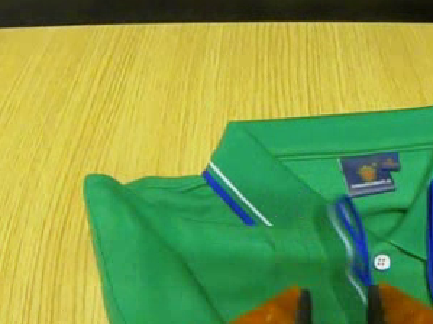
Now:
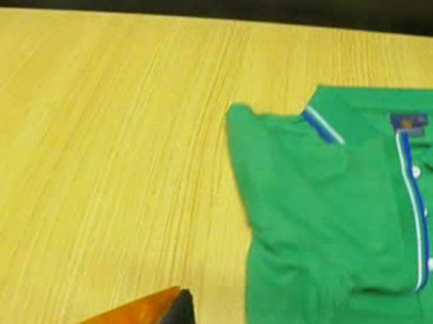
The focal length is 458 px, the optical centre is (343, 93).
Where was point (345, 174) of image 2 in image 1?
[266, 282]
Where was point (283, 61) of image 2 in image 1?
[184, 81]
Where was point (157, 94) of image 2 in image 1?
[2, 150]
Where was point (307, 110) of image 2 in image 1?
[210, 168]
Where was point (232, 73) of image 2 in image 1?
[110, 106]
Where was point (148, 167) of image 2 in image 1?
out of view
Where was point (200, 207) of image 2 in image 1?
out of view
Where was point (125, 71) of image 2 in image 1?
out of view
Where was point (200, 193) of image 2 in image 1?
[58, 314]
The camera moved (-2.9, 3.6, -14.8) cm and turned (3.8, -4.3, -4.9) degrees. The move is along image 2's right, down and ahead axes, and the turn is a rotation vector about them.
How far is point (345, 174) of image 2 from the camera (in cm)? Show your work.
Same point in image 1: (266, 282)
Lens distortion: too large to triangulate
Depth ≈ 34.7 cm
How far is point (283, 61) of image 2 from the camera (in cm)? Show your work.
Same point in image 1: (184, 81)
Lens distortion: too large to triangulate
Depth ≈ 44.9 cm
